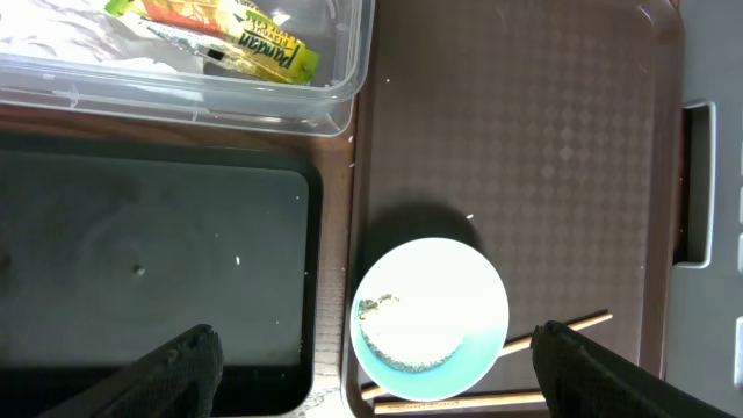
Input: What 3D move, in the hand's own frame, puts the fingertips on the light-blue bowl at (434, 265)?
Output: The hand-frame displacement from the fingertips to the light-blue bowl at (434, 265) is 49 mm right, 104 mm down and 185 mm forward.
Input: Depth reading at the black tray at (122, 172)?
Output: The camera is separated from the black tray at (122, 172) by 283 mm.
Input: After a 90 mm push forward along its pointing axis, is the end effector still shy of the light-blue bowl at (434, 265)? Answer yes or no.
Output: Yes.
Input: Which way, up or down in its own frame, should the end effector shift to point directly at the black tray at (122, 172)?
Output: To aim directly at the black tray at (122, 172), the end effector must shift, in its own frame, down.
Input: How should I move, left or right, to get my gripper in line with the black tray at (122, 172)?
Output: The lateral correction needed for the black tray at (122, 172) is to the left.
